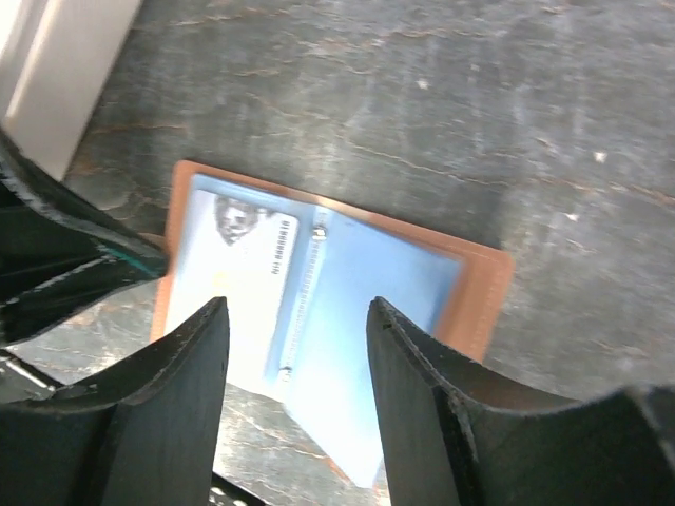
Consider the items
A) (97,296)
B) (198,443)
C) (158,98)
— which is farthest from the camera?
(158,98)

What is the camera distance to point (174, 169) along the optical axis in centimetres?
22.4

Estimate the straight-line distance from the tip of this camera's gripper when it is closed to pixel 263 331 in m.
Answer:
0.07

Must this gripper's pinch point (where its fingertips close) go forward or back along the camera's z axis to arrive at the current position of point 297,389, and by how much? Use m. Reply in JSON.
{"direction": "forward", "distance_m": 0.061}

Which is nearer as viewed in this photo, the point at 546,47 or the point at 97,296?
the point at 546,47

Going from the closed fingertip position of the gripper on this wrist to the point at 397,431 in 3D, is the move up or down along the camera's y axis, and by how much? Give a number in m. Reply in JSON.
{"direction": "down", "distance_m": 0.022}

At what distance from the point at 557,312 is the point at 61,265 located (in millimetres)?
202

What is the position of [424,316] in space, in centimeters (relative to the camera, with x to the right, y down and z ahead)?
(3.3, 2.4, 17.8)

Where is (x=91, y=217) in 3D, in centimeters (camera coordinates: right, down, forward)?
(-10.1, -1.4, 17.9)

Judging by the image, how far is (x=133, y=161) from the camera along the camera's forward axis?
0.23 metres

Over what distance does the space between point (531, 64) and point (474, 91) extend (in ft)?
0.07

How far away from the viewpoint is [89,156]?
0.774 ft

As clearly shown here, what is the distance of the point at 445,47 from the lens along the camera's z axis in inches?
7.26

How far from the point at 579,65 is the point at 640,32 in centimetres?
2.1

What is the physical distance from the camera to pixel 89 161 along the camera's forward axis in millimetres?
237

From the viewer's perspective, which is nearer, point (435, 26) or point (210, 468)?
point (210, 468)

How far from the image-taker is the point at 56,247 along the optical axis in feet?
0.56

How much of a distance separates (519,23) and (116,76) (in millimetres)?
188

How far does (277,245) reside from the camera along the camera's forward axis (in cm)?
20.2

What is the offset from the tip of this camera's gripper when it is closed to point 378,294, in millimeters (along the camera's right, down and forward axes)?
(29, 0, 40)

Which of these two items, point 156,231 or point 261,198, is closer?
point 261,198

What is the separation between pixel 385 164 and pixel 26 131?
0.16 meters

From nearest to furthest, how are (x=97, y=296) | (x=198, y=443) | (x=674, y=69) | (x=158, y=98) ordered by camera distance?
(x=198, y=443) < (x=674, y=69) < (x=97, y=296) < (x=158, y=98)

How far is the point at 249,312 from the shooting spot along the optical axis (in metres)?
0.21

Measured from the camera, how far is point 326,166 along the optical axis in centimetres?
20.4

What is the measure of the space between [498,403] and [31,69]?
213mm

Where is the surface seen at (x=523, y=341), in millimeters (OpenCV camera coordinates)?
(77, 36, 195)
